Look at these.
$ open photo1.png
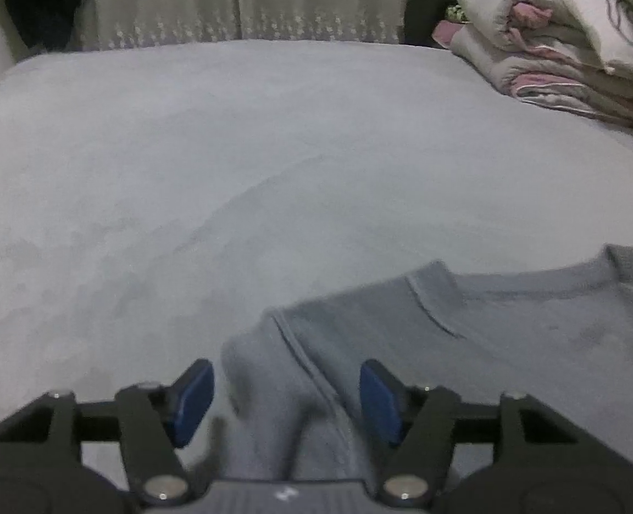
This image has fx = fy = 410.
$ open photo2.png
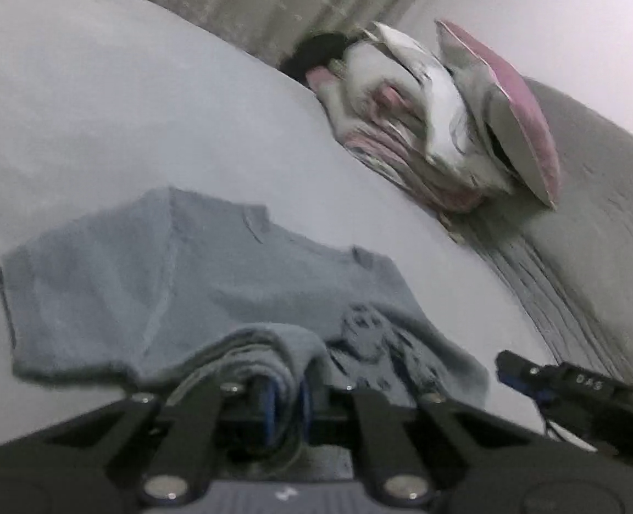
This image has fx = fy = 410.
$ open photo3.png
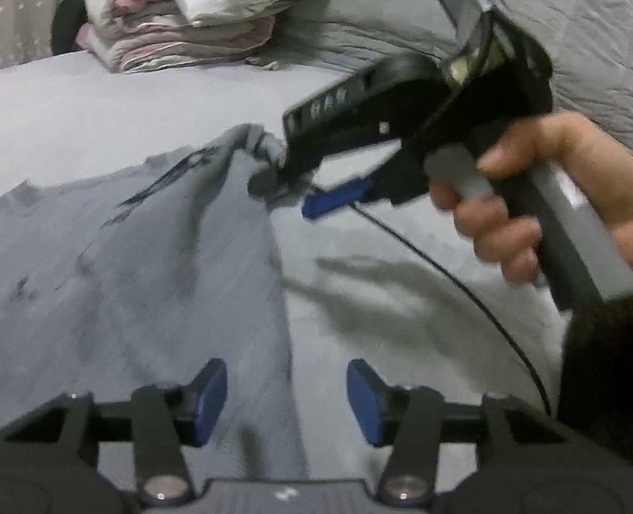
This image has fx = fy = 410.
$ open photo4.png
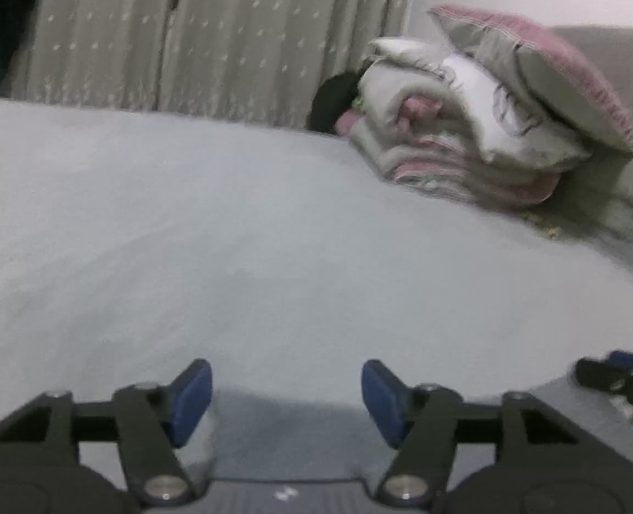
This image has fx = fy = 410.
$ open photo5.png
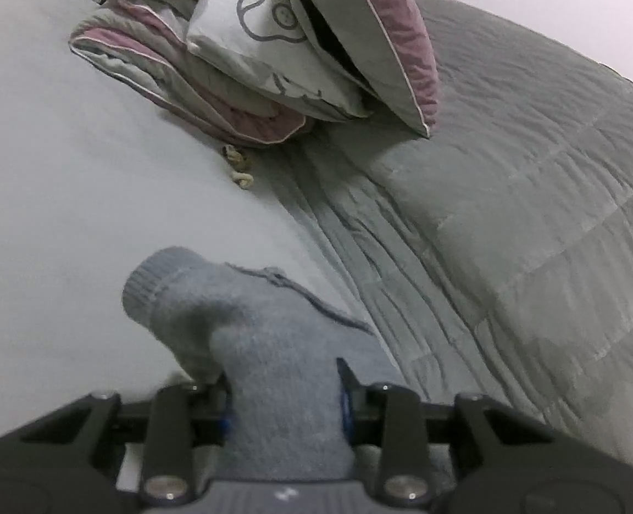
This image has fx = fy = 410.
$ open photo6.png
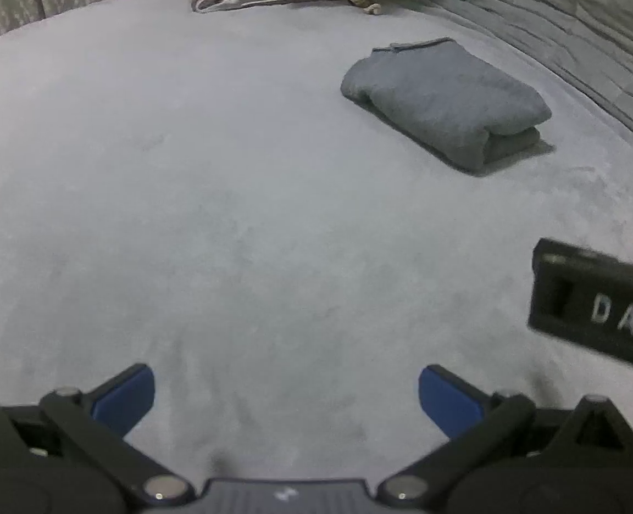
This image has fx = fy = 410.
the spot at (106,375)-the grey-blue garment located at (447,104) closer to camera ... the spot at (106,375)
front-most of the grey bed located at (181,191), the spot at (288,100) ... the grey bed located at (181,191)
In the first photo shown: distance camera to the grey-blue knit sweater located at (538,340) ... 9 inches
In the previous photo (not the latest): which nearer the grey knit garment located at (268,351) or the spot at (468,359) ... the grey knit garment located at (268,351)
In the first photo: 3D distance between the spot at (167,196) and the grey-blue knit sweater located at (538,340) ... 12 inches
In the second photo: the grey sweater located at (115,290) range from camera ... 9 inches
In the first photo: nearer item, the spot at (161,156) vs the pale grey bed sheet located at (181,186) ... the pale grey bed sheet located at (181,186)
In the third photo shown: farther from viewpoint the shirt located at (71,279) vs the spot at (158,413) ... the shirt located at (71,279)
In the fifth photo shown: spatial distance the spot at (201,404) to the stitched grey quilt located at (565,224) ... 22 inches
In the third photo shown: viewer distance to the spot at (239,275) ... 11 inches
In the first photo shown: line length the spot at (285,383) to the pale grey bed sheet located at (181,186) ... 9 inches
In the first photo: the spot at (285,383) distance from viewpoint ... 7 inches
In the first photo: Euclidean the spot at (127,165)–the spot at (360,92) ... 16 inches
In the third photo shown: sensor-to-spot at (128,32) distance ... 35 inches
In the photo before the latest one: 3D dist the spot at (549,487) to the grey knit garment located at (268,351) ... 4 inches
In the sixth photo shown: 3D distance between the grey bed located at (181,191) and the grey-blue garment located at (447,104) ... 10 inches
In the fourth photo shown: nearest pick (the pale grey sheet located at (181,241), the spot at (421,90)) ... the pale grey sheet located at (181,241)
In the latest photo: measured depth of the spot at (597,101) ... 19 inches
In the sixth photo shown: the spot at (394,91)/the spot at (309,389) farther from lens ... the spot at (394,91)
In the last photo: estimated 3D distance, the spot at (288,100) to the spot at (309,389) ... 13 inches
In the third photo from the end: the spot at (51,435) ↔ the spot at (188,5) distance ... 95 inches
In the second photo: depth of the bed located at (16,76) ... 14 inches
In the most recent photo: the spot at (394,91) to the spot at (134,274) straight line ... 12 inches
